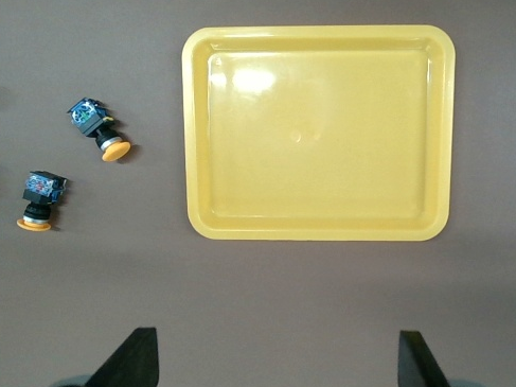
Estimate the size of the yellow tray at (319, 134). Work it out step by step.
Real size ≈ 33.9 cm
Edge pixels: (184, 133), (451, 133)
Size in the image = 451 - 184 = 267 px
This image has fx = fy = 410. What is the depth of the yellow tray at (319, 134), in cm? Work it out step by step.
Distance from the camera = focal length · real size / size in the image = 410 · 33.9 / 267 = 52.1 cm
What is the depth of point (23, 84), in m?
0.545
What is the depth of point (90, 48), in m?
0.536
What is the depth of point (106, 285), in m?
0.578
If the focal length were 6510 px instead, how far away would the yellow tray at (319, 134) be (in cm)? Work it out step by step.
Distance from the camera = focal length · real size / size in the image = 6510 · 33.9 / 267 = 826.6 cm
